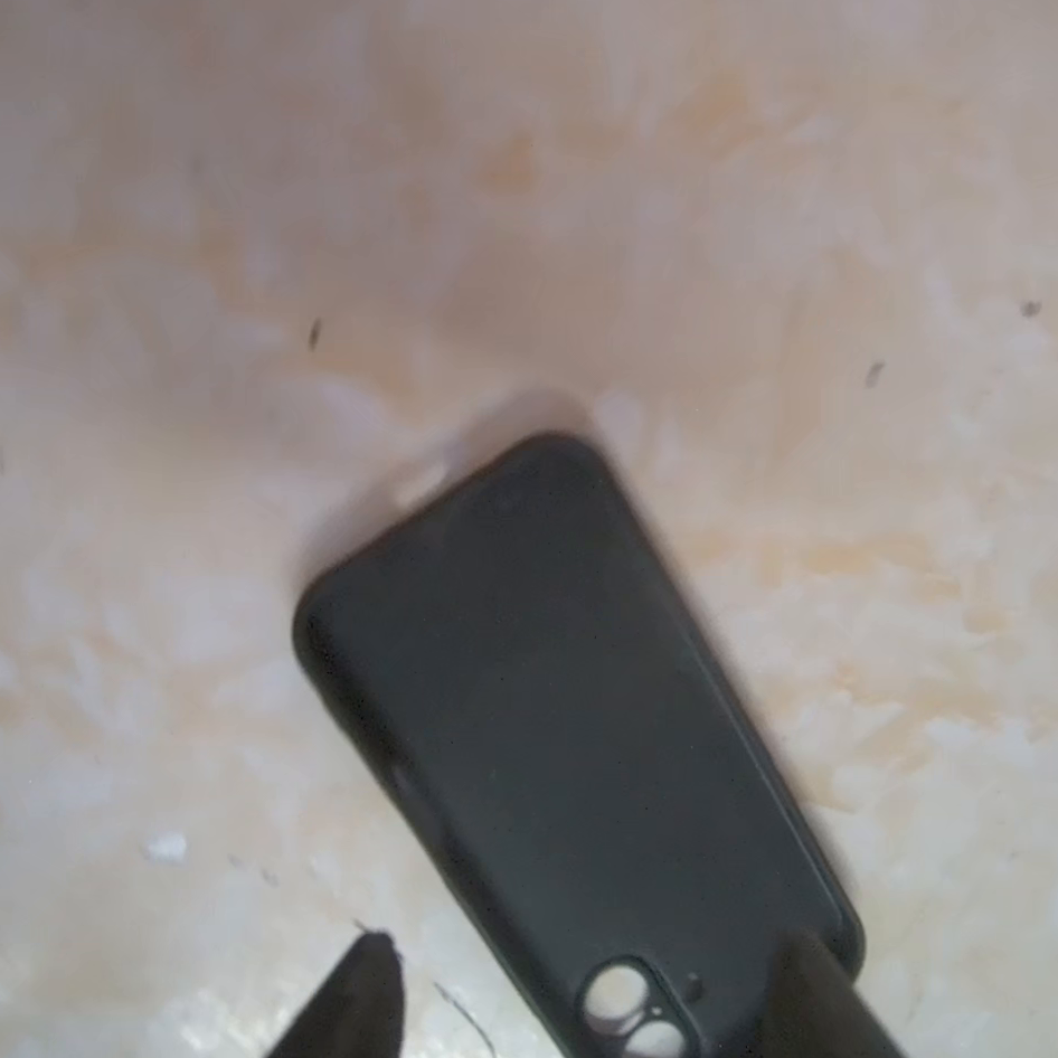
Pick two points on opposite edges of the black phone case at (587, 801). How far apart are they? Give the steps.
Real span ~ 7.7 cm
Edge pixels: (452, 893), (742, 698)
Span in pixels = sqrt((742 - 452)**2 + (893 - 698)**2) = 349 px
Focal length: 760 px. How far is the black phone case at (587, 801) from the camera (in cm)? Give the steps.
Distance = focal length * real span / span in pixels = 760 * 7.7 / 349 = 16.8 cm
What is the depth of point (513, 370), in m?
0.164
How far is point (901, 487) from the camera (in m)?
0.188
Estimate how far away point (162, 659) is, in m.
0.152
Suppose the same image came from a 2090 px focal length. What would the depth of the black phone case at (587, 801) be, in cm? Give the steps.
Distance = focal length * real span / span in pixels = 2090 * 7.7 / 349 = 46.1 cm
